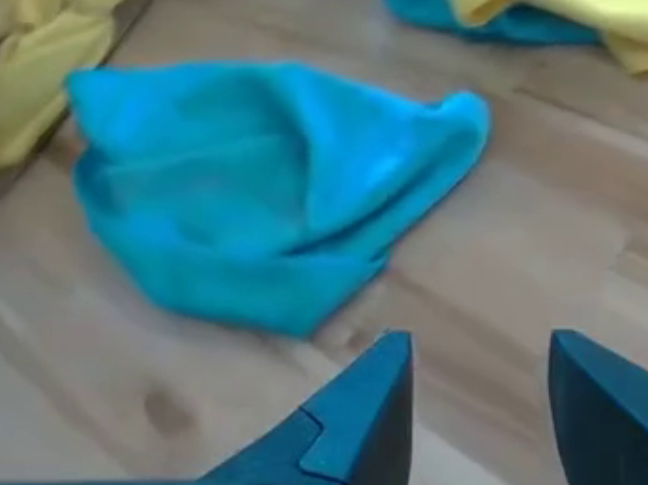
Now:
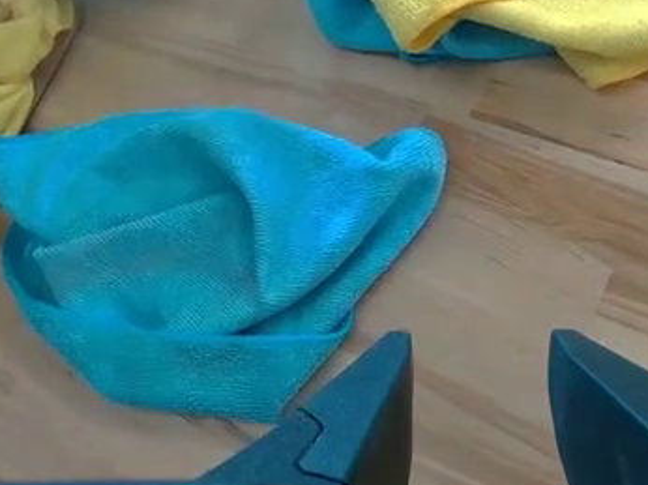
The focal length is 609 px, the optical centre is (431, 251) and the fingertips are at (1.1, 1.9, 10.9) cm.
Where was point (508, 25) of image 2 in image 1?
[560, 9]
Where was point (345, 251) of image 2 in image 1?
[389, 193]
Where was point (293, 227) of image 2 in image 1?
[344, 168]
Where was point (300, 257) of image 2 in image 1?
[348, 194]
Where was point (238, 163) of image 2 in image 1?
[302, 110]
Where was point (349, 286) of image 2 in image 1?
[389, 224]
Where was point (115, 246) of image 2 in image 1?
[178, 171]
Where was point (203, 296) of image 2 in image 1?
[254, 221]
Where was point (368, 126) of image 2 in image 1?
[420, 90]
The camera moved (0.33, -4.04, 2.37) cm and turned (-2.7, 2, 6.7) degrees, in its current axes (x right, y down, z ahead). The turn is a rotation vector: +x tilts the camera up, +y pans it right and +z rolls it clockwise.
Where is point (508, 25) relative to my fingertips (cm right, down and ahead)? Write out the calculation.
In image 1: (560, 9)
Lens distortion: small
Without the rotation = (560, 9) rotated by (2.7, -2, -6.7) degrees = (509, -36)
Shift in y = -36 − 25 = -61 px
Pixels from centre = -36 − 251 = -287 px
Depth = (focal length × move down − pixels from centre × move ahead) ÷ shift = (609 × (-4.04) − (-287) × 2.37) ÷ (-61) = (-2460.36 − (-680.19)) ÷ (-61) = -1780.17 ÷ (-61) = 29.2 cm
Right of the camera = (x − centre x) × depth ÷ focal length = (508 − 431) × 29.2 ÷ 609 = 3.7 cm
Down from the camera = (y − centre y) × depth ÷ focal length = (25 − 251) × 29.2 ÷ 609 = -10.8 cm
From the fingertips = (right, down, depth) − fingertips = (3.7, -10.8, 29.2) − (1.1, 1.9, 10.9) = (2.6, -12.7, 18.3) cm
Between the fingers? no
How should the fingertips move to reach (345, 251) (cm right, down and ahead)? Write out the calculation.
In image 1: (389, 193)
Lens distortion: small
Without the rotation = (389, 193) rotated by (2.7, -2, -6.7) degrees = (359, 170)
Shift in y = 170 − 251 = -81 px
Pixels from centre = 170 − 251 = -81 px
Depth = (focal length × move down − pixels from centre × move ahead) ÷ shift = (609 × (-4.04) − (-81) × 2.37) ÷ (-81) = (-2460.36 − (-191.97)) ÷ (-81) = -2268.39 ÷ (-81) = 28.0 cm
Right of the camera = (x − centre x) × depth ÷ focal length = (345 − 431) × 28.0 ÷ 609 = -4.0 cm
Down from the camera = (y − centre y) × depth ÷ focal length = (251 − 251) × 28.0 ÷ 609 = 0.0 cm
From the fingertips = (right, down, depth) − fingertips = (-4.0, 0.0, 28.0) − (1.1, 1.9, 10.9) = (-5.1, -1.9, 17.1) cm
Between the fingers? no
